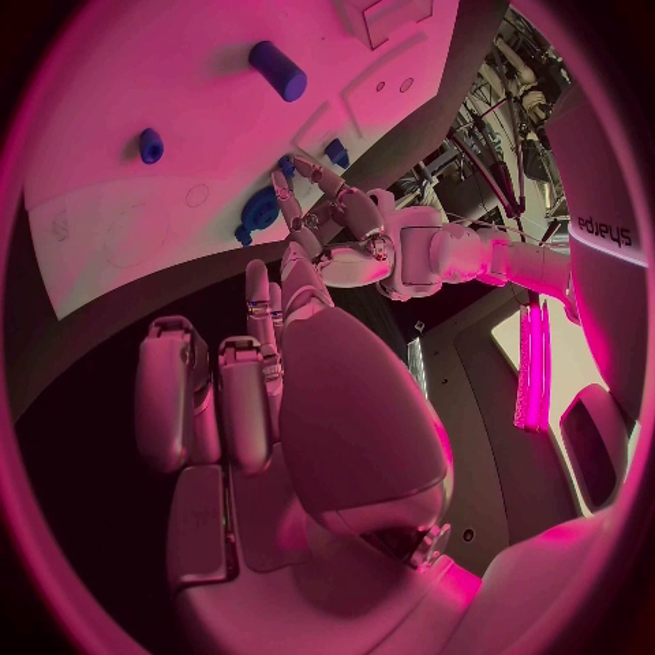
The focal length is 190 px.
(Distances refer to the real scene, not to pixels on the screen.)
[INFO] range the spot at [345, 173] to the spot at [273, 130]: 22.8cm
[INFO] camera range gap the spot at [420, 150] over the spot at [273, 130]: 29.4cm
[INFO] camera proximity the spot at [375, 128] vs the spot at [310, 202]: the spot at [375, 128]
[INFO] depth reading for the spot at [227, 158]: 12.2cm
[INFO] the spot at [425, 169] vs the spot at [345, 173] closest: the spot at [345, 173]
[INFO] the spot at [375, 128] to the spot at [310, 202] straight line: 15.8cm
